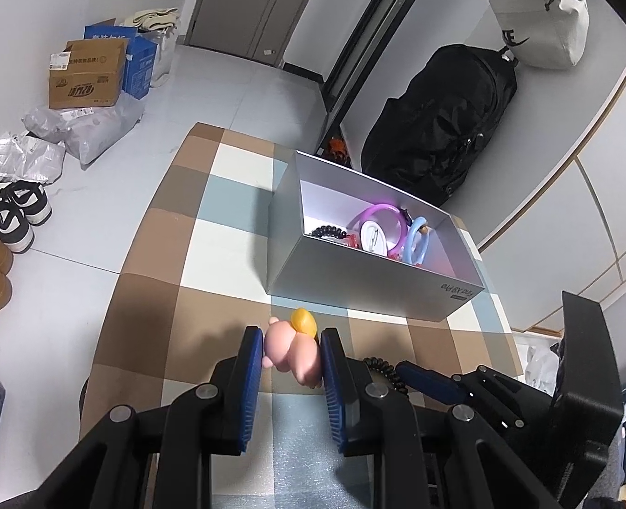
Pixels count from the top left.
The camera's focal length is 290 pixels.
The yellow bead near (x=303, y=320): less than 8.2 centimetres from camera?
No
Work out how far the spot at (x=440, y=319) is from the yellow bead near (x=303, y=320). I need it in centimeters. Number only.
20
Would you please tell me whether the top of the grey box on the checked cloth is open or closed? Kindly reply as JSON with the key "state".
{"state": "open"}
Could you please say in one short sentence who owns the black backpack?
I'm sorry, but the photo doesn't show who owns it.
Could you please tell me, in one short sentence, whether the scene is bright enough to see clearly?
Yes, the scene is well lit and easy to see.
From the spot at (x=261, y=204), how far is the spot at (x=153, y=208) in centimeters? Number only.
10
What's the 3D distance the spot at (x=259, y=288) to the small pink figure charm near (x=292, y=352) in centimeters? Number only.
10
